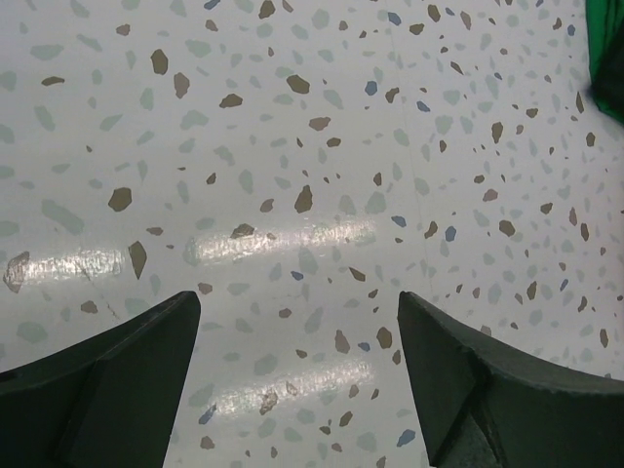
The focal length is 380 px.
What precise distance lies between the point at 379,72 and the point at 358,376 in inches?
10.94

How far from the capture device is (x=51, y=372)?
2.89 inches

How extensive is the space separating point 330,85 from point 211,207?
0.154m

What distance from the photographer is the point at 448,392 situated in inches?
3.71

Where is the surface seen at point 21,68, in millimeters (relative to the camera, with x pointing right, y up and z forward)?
(-208, 118, 264)

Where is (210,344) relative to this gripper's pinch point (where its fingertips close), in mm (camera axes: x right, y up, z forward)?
(-73, -57, 137)

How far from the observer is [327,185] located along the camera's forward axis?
33.0 centimetres

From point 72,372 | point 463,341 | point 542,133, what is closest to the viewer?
point 72,372

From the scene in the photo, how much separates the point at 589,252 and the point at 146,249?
457 millimetres

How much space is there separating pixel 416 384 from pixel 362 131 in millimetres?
267

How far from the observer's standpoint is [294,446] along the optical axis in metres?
0.298

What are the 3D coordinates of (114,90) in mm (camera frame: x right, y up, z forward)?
(-153, 110, 282)

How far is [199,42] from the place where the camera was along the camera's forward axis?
30.6 cm

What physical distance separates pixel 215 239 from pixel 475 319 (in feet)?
0.833

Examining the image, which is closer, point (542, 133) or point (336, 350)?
point (336, 350)

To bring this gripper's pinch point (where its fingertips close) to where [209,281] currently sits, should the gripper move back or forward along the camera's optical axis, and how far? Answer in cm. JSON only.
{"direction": "forward", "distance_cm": 14.2}

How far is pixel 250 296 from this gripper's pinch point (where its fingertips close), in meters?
0.159

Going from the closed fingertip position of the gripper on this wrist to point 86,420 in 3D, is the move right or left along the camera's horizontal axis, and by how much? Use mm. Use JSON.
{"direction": "left", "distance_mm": 38}

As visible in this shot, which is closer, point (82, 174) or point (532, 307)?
point (82, 174)

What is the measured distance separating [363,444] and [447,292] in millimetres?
154

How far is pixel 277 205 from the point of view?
0.314m

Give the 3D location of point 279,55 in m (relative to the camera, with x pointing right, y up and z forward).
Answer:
(-0.034, 0.158, 0.328)

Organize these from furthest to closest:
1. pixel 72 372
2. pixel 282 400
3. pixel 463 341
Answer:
pixel 282 400
pixel 463 341
pixel 72 372

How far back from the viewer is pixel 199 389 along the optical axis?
0.280 meters

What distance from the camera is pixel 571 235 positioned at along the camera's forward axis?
419 millimetres

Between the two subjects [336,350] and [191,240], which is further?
[336,350]

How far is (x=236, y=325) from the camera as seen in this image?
0.962 ft
